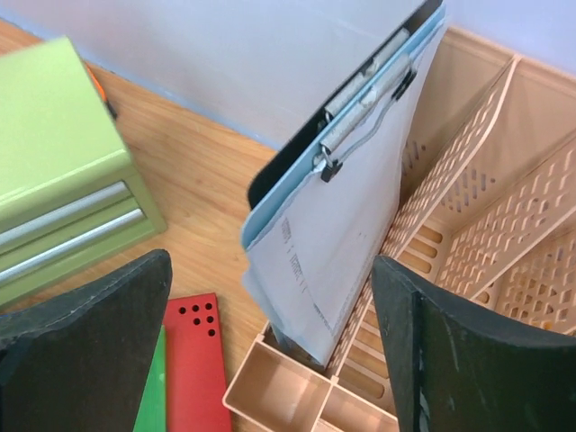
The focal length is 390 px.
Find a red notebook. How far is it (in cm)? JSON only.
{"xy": [197, 413], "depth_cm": 40.2}
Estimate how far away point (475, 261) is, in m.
0.40
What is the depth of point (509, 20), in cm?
28.3
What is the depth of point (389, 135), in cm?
29.4
